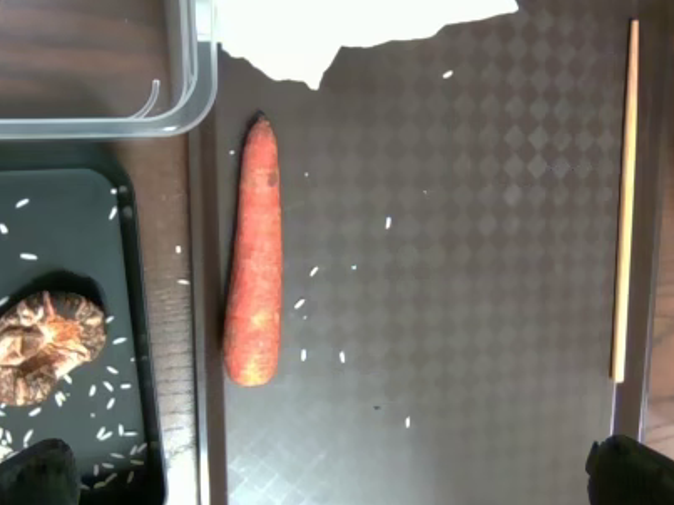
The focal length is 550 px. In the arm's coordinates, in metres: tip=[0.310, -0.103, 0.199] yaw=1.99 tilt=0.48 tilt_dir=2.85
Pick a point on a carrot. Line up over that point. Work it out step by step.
Carrot: at (255, 298)
Spot straight below the gripper: (214, 302)
Gap right in the picture ~ 0.019 m
Gap up in the picture ~ 0.005 m
Picture right, in the arm's axes = (cos(yaw), sin(yaw)) = (cos(1.99), sin(1.99)) = (-0.407, 0.913)
Picture up, in the arm's axes = (-sin(yaw), cos(yaw)) = (-0.913, -0.407)
Move = gap right * picture right + gap up * picture up = 0.019 * (-0.407, 0.913) + 0.005 * (-0.913, -0.407) = (-0.012, 0.015) m
Target = tip + move = (0.310, -0.103) + (-0.012, 0.015) = (0.298, -0.088) m
Distance to move = sqrt((-0.012)**2 + 0.015**2) = 0.019 m
Lined up before the move (within 0.02 m)? 0.019 < 0.02, so yes
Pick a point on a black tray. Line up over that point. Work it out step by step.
Black tray: at (395, 459)
Spot straight below the gripper: (214, 302)
Gap right in the picture ~ 0.109 m
Gap up in the picture ~ -0.102 m
Picture right, in the arm's axes = (cos(yaw), sin(yaw)) = (cos(1.99), sin(1.99)) = (-0.407, 0.913)
Picture up, in the arm's axes = (-sin(yaw), cos(yaw)) = (-0.913, -0.407)
Move = gap right * picture right + gap up * picture up = 0.109 * (-0.407, 0.913) + (-0.102) * (-0.913, -0.407) = (0.049, 0.141) m
Target = tip + move = (0.310, -0.103) + (0.049, 0.141) = (0.359, 0.038) m
Distance to move = sqrt(0.049**2 + 0.141**2) = 0.149 m
Lined up before the move (within 0.02 m)? 0.149 >= 0.02, so no
